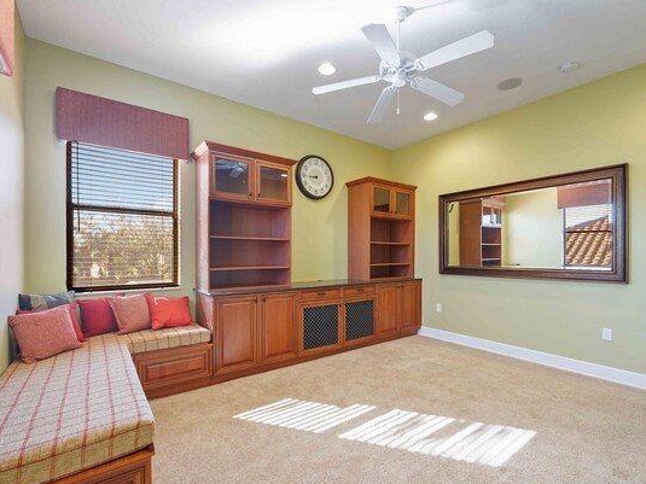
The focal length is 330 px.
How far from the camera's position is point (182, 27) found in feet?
8.95

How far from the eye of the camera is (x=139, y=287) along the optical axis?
3.36 metres

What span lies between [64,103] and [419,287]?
4.61 meters

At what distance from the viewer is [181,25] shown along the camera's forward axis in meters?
2.72

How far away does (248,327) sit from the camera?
3394 mm

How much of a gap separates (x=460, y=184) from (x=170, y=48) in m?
3.70

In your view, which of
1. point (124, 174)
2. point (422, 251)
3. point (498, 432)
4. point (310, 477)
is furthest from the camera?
point (422, 251)

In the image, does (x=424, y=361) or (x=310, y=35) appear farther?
(x=424, y=361)

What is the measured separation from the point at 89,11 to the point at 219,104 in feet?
4.61

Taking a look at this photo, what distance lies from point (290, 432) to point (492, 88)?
382 centimetres

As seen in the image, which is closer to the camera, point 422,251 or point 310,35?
point 310,35

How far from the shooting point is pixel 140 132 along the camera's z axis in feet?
11.0

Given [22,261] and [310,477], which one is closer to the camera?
[310,477]

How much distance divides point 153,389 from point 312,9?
3295 mm

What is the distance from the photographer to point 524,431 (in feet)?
7.09

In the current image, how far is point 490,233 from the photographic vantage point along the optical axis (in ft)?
13.7

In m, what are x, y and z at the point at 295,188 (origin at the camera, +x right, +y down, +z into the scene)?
(-0.36, -0.72, 4.51)

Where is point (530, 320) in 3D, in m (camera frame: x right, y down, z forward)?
(2.45, 0.93, 3.67)

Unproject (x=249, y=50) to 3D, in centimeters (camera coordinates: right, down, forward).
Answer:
(-64, -169, 298)

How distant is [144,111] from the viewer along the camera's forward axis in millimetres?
3385

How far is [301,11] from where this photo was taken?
2.46 m

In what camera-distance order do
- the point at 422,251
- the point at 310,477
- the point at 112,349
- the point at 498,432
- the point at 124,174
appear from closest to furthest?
1. the point at 310,477
2. the point at 498,432
3. the point at 112,349
4. the point at 124,174
5. the point at 422,251

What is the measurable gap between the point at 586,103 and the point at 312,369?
4.05m
